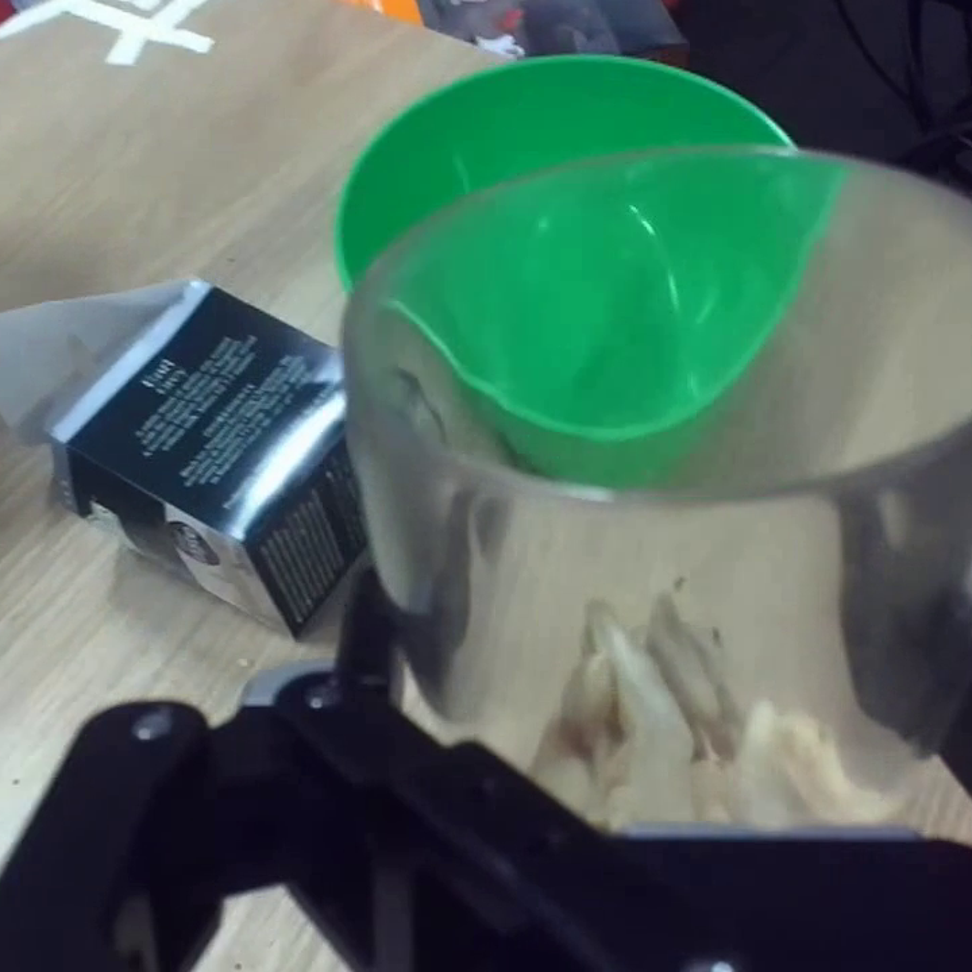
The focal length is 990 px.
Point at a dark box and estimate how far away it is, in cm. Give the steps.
Pixel: (200, 454)
Opposite edges: (163, 563), (299, 332)
Span in the image = sqrt((299 - 163)**2 + (563 - 332)**2) = 268 px
Physical span ~ 8.3 cm
Distance = focal length * physical span / span in the image = 990 * 8.3 / 268 = 30.7 cm
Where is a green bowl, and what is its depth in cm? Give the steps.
Pixel: (543, 112)
Opposite edges: (340, 204), (714, 83)
Span in the image = sqrt((714 - 340)**2 + (204 - 83)**2) = 393 px
Physical span ~ 13.5 cm
Distance = focal length * physical span / span in the image = 990 * 13.5 / 393 = 34.0 cm
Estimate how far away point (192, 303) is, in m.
0.320
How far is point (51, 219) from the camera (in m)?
0.435
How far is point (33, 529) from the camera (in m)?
0.356
